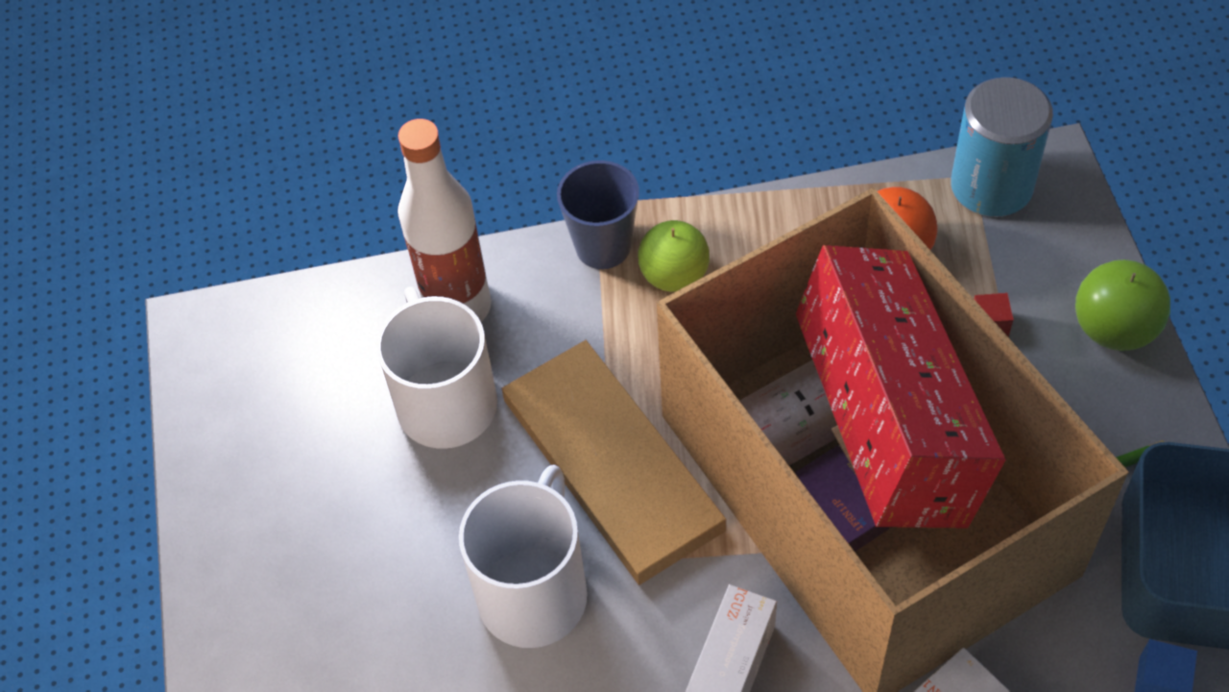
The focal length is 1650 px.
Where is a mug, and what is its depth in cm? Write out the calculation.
Location: (525, 552)
Opposite edges: (503, 483), (549, 644)
Size in pixels = √((549 − 503)² + (644 − 483)²) = 167 px
Physical size ≈ 13.4 cm
Depth = focal length × physical size ÷ size in pixels = 1650 × 13.4 ÷ 167 = 132.4 cm
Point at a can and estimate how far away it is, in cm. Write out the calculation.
Location: (1000, 146)
Opposite edges: (983, 214), (1017, 79)
Size in pixels = √((1017 − 983)² + (214 − 79)²) = 139 px
Physical size ≈ 12.4 cm
Depth = focal length × physical size ÷ size in pixels = 1650 × 12.4 ÷ 139 = 147.2 cm
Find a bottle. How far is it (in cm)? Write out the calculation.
Location: (440, 224)
Opposite edges: (403, 230), (473, 215)
Size in pixels = √((473 − 403)² + (230 − 215)²) = 72 px
Physical size ≈ 5.8 cm
Depth = focal length × physical size ÷ size in pixels = 1650 × 5.8 ÷ 72 = 132.9 cm
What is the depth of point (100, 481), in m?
2.246
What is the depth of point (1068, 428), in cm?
118.8
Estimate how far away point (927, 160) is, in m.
1.523
